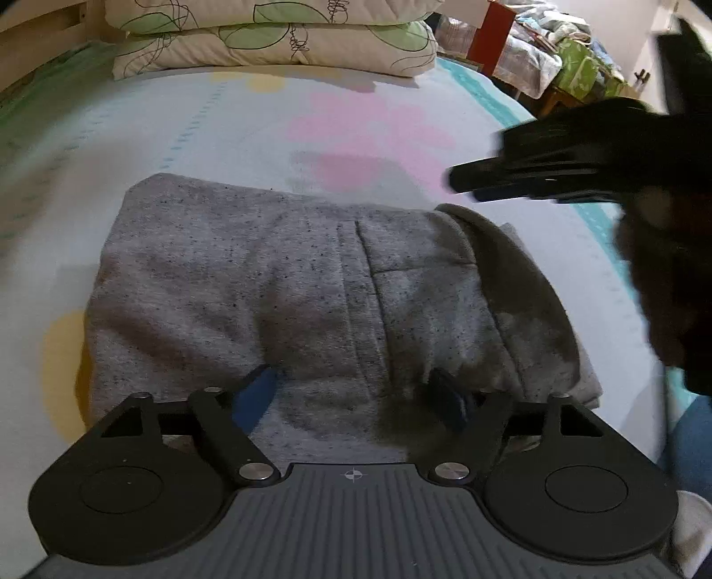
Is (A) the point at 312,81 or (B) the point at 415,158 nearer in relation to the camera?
(B) the point at 415,158

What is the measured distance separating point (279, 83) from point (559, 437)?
52.0cm

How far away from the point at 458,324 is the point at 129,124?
1.333ft

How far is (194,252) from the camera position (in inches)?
5.86

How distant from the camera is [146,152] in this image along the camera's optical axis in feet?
0.803

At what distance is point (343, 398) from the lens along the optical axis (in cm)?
13.4

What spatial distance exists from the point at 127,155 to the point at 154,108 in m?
0.127

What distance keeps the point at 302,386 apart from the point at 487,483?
0.091 metres

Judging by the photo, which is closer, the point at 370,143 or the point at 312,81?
the point at 370,143

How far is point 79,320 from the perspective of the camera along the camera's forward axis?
0.461 ft

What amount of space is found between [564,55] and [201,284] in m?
1.866

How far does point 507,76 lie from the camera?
3.716 ft

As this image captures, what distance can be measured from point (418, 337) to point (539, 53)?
1664mm

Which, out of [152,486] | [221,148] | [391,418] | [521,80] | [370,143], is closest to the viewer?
[152,486]

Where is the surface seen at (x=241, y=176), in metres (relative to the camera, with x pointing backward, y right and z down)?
(-0.249, -0.100, -0.109)

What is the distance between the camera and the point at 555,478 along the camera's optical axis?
54 mm

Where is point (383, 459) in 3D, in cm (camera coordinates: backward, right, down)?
(-12.9, 1.0, 6.4)

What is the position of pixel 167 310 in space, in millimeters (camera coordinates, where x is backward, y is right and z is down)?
(-127, -84, 2)

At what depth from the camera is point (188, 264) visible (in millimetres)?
144

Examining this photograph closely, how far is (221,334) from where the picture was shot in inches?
5.34

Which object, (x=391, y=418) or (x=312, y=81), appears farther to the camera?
(x=312, y=81)

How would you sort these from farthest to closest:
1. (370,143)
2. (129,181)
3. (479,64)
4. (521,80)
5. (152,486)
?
(521,80), (479,64), (370,143), (129,181), (152,486)

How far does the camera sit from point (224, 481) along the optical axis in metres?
0.061
